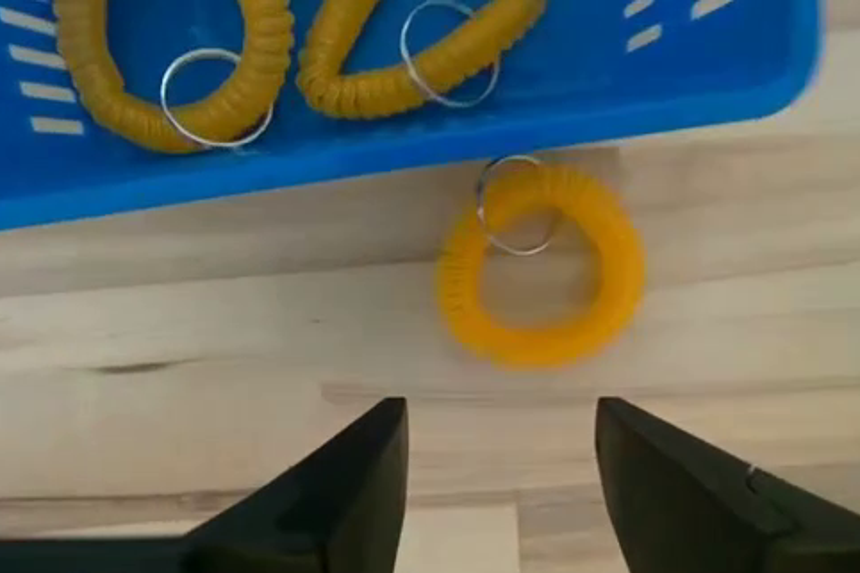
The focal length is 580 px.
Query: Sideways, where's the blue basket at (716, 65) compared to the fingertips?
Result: 3.5cm to the right
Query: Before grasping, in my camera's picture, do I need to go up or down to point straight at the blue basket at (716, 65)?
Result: Up
